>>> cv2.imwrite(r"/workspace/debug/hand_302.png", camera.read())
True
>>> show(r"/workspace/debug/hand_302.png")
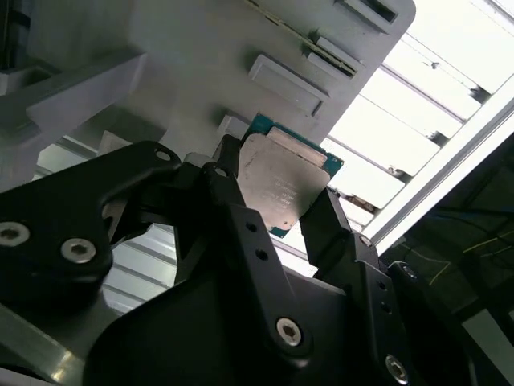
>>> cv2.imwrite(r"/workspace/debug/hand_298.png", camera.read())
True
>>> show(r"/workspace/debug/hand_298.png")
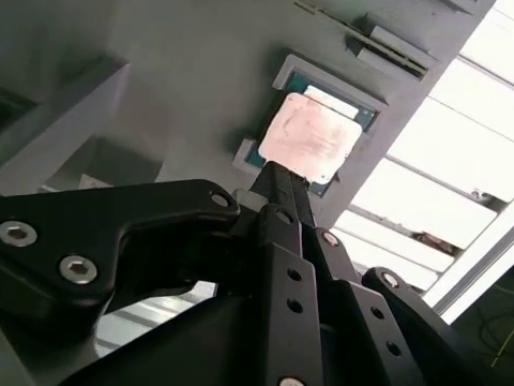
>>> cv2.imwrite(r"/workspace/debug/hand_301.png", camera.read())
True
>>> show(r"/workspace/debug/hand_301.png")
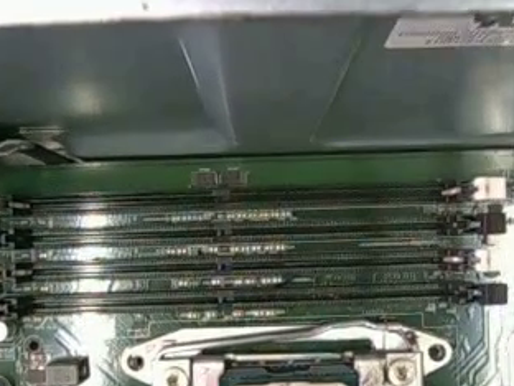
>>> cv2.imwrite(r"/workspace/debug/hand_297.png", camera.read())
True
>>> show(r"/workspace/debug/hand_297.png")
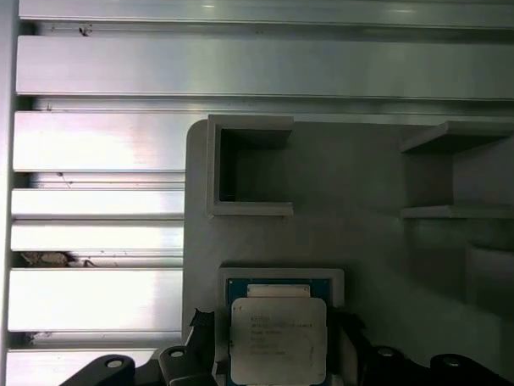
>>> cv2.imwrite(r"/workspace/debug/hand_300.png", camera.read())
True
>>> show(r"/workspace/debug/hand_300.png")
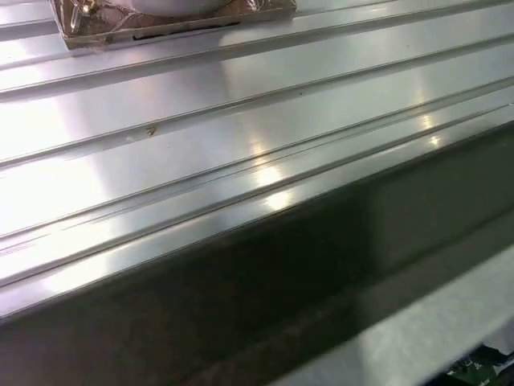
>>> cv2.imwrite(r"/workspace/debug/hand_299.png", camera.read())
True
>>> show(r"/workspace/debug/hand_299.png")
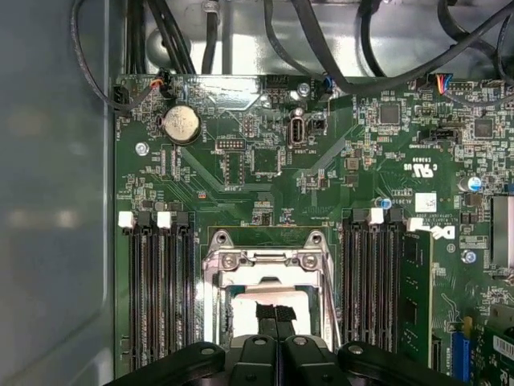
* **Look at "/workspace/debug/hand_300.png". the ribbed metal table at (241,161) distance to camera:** 23 cm
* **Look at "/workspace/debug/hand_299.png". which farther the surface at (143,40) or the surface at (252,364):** the surface at (143,40)
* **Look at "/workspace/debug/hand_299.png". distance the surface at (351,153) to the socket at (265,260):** 8 cm
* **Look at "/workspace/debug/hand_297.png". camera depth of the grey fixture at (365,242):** 17 cm
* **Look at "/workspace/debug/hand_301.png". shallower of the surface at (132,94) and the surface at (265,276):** the surface at (132,94)
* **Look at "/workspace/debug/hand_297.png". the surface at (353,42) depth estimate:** 18 cm
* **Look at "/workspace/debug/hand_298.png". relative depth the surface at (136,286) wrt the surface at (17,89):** -12 cm
